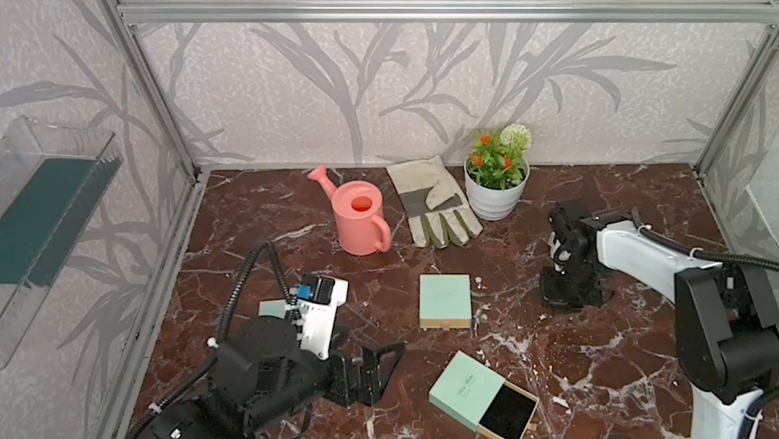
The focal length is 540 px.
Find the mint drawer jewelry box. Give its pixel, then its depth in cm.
(500, 412), 84.1 cm
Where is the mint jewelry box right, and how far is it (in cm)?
(445, 302), 97.6 cm
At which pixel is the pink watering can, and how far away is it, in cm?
(362, 229), 102.3 cm
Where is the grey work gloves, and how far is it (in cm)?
(439, 216), 113.2 cm
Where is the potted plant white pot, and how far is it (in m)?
(497, 168), 1.023 m
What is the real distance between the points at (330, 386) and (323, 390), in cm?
1.8
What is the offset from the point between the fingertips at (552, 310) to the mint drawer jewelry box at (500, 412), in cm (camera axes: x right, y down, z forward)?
-11.7, 13.1, -15.2
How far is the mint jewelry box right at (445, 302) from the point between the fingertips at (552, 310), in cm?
20.0
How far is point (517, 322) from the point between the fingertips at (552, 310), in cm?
6.9
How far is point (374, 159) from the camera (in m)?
1.263
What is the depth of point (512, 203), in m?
1.086
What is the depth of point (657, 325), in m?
0.981
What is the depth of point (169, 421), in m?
0.498
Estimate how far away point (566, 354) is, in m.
0.950
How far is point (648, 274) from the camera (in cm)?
65.2
